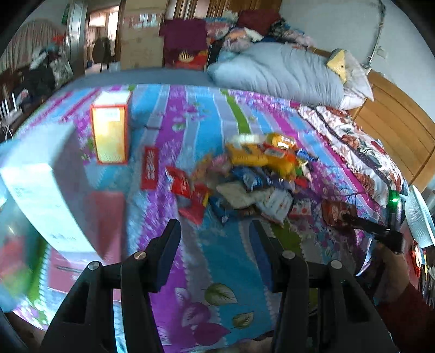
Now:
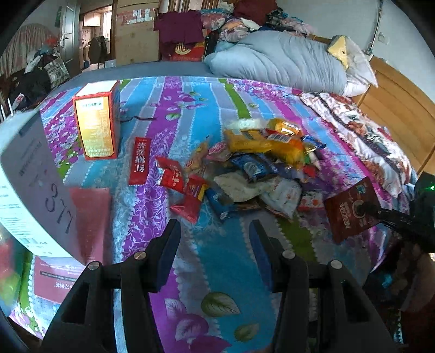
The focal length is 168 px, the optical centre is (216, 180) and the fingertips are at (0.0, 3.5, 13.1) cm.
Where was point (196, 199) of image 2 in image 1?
[201, 204]
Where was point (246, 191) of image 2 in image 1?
[244, 199]
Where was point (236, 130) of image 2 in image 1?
[237, 144]
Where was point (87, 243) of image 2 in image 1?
[103, 240]
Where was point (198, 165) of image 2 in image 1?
[203, 175]
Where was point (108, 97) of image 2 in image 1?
[124, 108]
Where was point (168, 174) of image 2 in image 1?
[177, 182]
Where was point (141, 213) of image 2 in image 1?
[153, 215]
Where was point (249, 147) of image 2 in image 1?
[248, 160]
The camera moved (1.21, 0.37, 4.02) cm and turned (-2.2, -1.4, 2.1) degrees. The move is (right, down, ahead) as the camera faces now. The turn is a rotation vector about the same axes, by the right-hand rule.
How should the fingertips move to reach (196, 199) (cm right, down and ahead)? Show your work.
In image 1: (201, 204)
Lens distortion: small
Corrected for the turn = (201, 204) rotated by (2.2, 1.4, -2.1) degrees = (206, 198)
Parallax in x = 206 − 196 = 10 px
Pixels from centre = 206 − 216 = -10 px
Depth = (focal length × move right − pixels from centre × move ahead) ÷ parallax = (168 × 1.21 − (-10) × 4.02) ÷ 10 = (203.28 − (-40.2)) ÷ 10 = 243.48 ÷ 10 = 24.3 cm
Right of the camera = (x − centre x) × depth ÷ focal length = (196 − 216) × 24.3 ÷ 168 = -2.9 cm
Down from the camera = (y − centre y) × depth ÷ focal length = (199 − 180) × 24.3 ÷ 168 = 2.7 cm
Offset = (right, down, depth) − fingertips = (-2.9, 2.7, 24.3) − (0.0, 3.5, 13.1) = (-2.9, -0.8, 11.2) cm
Between the fingers? no
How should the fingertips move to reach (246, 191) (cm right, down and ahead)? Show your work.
In image 1: (244, 199)
Lens distortion: small
Corrected for the turn = (244, 199) rotated by (2.2, 1.4, -2.1) degrees = (249, 191)
Parallax in x = 249 − 246 = 3 px, too small to triangulate
Estimated depth ≈ 24.0 cm
Right of the camera = (x − centre x) × depth ÷ focal length = (246 − 216) × 24.0 ÷ 168 = 4.3 cm
Down from the camera = (y − centre y) × depth ÷ focal length = (191 − 180) × 24.0 ÷ 168 = 1.6 cm
Offset = (right, down, depth) − fingertips = (4.3, 1.6, 24.0) − (0.0, 3.5, 13.1) = (4.3, -1.9, 10.9) cm
Between the fingers? no
